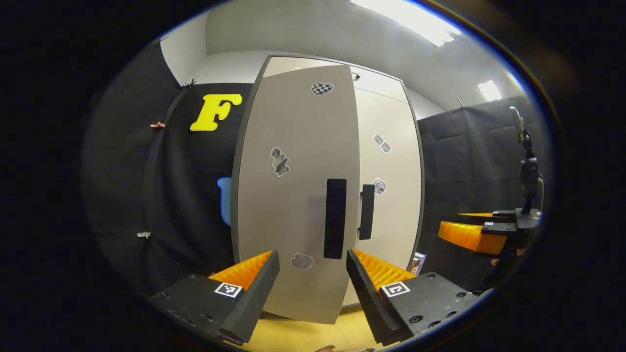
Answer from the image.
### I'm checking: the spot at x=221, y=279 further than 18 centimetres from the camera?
No

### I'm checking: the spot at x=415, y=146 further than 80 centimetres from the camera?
No

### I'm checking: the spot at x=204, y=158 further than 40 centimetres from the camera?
Yes

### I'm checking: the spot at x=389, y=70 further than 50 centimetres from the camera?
Yes

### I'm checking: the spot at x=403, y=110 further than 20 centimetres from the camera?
Yes

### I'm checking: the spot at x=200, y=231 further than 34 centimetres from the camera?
Yes

